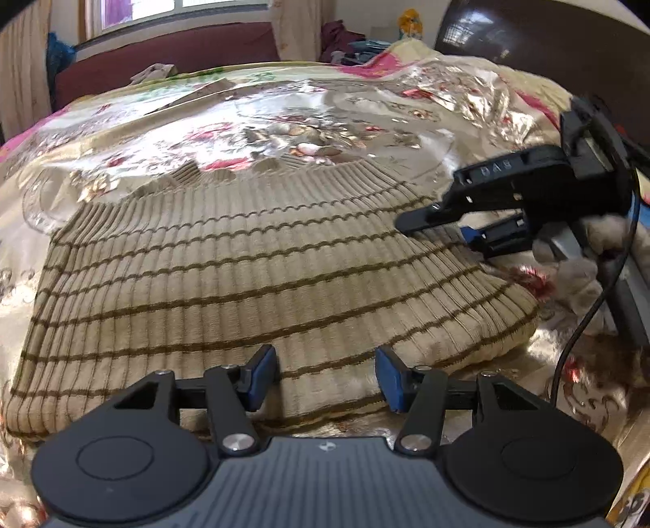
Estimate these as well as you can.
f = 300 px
whether the bed near 284,110 is farther from the viewer than the ribbed striped sweater near 252,284
Answer: yes
Answer this for the image: the surface at 362,143 closer to the camera than the surface at 280,333?
Answer: no
Where along the depth axis is the surface at 427,358, counting from the camera, in millimeters? Digits only.
Answer: 146
Between the bed near 284,110 and the ribbed striped sweater near 252,284, what's the distance, in millimeters? Digits only.
Answer: 469
Is the surface at 310,368 out past 300 mm from the camera?
Answer: no
Who's farther from the camera here, the surface at 87,388 or the surface at 367,111?
Answer: surface at 367,111
